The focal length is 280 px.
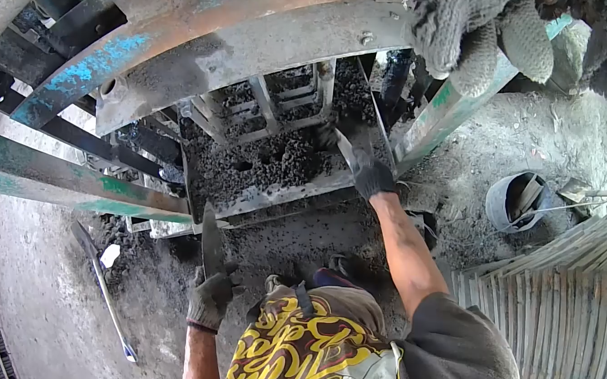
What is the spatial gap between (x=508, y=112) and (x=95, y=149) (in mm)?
1995

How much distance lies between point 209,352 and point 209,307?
96mm

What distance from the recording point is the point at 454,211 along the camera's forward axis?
1248 millimetres

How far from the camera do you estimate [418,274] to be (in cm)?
42.5

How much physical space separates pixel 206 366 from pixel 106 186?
0.376 meters

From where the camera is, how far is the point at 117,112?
1.051 feet

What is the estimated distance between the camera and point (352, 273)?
124.9 cm

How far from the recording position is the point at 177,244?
1425 mm

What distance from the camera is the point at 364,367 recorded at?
22.1 cm

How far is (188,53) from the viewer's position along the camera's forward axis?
12.66 inches

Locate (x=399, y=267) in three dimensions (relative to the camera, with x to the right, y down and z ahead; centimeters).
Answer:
(17.0, 13.9, 46.5)

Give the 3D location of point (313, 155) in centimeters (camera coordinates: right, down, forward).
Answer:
(2.7, -9.1, 75.4)

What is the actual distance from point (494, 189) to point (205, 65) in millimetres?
1349

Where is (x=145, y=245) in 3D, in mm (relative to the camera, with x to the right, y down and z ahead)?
(-890, 314, 1369)

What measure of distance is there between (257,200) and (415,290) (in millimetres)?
470

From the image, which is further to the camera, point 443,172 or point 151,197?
point 443,172

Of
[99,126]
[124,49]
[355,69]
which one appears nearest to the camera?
[124,49]

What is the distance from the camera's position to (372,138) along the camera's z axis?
76.2 centimetres

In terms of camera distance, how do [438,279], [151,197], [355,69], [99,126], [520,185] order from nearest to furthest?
[99,126]
[438,279]
[151,197]
[355,69]
[520,185]

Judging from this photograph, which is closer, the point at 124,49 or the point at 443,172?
the point at 124,49

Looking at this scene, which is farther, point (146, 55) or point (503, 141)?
point (503, 141)

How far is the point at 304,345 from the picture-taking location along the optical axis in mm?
331

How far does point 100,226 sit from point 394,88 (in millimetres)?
1775
